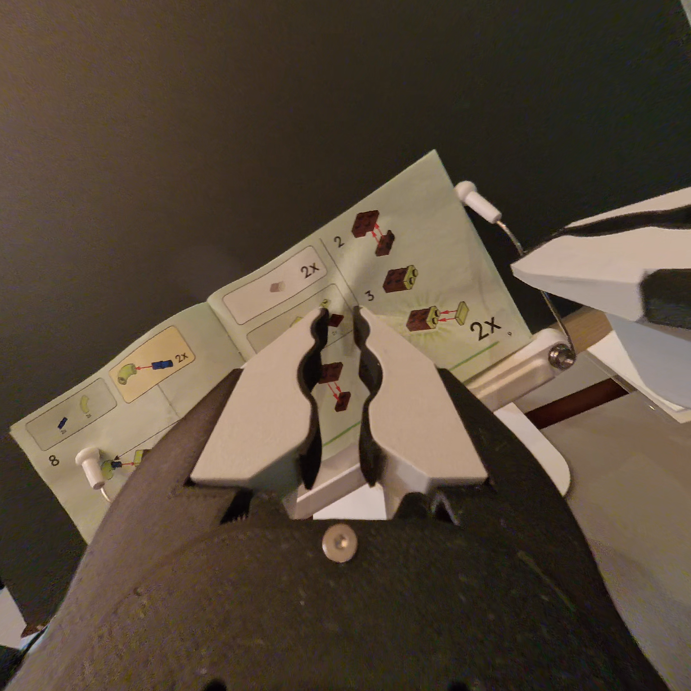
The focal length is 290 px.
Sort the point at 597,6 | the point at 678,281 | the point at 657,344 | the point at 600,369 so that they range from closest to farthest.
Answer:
the point at 678,281 < the point at 657,344 < the point at 597,6 < the point at 600,369

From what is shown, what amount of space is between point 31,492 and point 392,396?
218 millimetres

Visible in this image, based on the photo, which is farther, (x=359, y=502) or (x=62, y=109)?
(x=359, y=502)

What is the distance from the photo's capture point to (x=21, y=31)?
0.135 metres

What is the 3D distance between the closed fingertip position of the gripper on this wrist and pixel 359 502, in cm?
21.0

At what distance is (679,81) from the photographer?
13.3cm

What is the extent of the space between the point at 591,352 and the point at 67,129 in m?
0.416

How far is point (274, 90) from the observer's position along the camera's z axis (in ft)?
0.447

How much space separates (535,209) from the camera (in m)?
0.141

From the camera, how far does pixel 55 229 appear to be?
0.147m

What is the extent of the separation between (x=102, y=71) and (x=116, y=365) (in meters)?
0.141

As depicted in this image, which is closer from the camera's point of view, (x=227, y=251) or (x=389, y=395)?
(x=389, y=395)

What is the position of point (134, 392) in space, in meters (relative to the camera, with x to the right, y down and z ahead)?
(-0.112, 0.025, 0.154)

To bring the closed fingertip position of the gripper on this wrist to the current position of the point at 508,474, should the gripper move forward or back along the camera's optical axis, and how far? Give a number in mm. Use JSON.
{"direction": "back", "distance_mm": 87}

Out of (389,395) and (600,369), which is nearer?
(389,395)

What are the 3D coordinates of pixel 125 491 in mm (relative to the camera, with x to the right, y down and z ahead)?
(-47, 31, 61)

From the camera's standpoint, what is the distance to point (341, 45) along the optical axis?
0.133 m

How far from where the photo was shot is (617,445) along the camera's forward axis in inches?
8.56

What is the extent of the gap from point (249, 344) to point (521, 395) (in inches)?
5.28

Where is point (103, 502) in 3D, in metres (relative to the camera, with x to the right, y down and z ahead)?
(-0.135, 0.088, 0.162)

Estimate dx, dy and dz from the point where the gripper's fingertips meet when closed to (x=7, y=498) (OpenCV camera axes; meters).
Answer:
(-0.193, 0.102, 0.013)

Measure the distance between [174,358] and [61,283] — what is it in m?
0.070

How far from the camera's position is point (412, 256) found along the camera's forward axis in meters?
0.144

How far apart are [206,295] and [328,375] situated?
0.246 ft

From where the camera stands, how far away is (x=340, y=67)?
0.134 meters

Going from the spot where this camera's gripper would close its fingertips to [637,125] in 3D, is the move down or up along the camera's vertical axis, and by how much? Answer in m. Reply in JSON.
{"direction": "up", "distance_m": 0.088}

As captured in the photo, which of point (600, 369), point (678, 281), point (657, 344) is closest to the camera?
point (678, 281)
